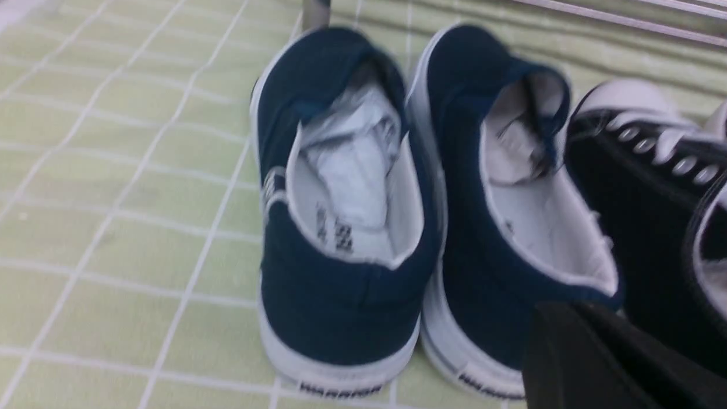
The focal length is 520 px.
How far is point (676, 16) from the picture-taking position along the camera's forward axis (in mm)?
568

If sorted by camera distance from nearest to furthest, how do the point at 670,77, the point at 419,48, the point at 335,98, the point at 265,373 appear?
the point at 265,373 < the point at 335,98 < the point at 419,48 < the point at 670,77

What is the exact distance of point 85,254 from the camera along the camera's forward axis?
0.245 m

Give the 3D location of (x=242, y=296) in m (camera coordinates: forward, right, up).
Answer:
(0.244, -0.056, -0.043)

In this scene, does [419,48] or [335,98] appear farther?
[419,48]

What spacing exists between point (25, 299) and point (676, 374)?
0.782ft

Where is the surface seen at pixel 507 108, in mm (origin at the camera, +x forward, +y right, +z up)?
(293, 80, 53)

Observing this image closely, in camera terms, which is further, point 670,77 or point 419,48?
point 670,77

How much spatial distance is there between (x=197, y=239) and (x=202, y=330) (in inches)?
2.07

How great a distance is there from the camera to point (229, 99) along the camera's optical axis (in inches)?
13.91

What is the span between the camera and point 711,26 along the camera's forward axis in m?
0.572

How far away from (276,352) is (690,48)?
22.20 inches

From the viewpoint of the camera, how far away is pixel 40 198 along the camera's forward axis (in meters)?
0.264

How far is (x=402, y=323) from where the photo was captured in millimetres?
196

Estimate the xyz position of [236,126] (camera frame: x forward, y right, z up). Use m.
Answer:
(0.333, -0.080, 0.049)

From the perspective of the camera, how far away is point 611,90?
0.346 m

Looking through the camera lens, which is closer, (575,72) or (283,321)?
(283,321)

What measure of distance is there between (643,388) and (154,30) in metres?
0.406

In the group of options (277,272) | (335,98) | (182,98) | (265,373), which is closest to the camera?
(277,272)

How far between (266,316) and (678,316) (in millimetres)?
172

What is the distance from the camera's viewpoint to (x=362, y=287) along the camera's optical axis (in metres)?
0.173

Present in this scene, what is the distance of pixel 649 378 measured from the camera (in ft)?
0.289

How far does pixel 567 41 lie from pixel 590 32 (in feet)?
0.152
